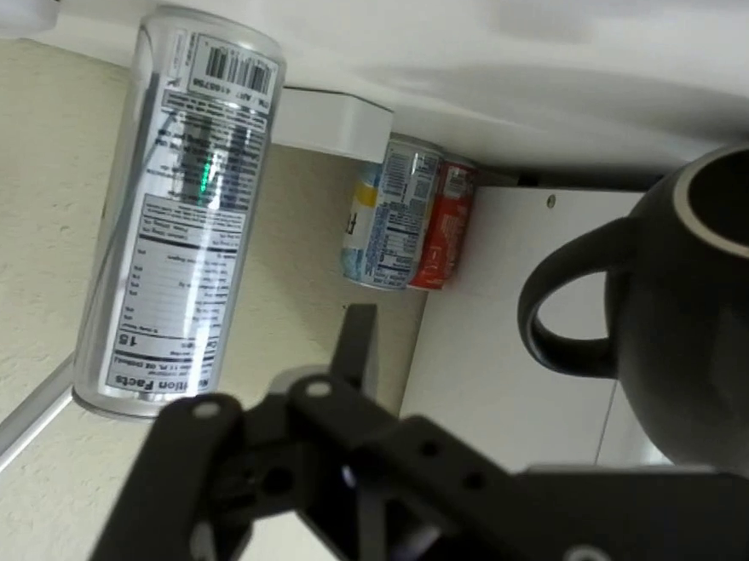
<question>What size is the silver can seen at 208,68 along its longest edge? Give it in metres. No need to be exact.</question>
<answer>0.15</answer>
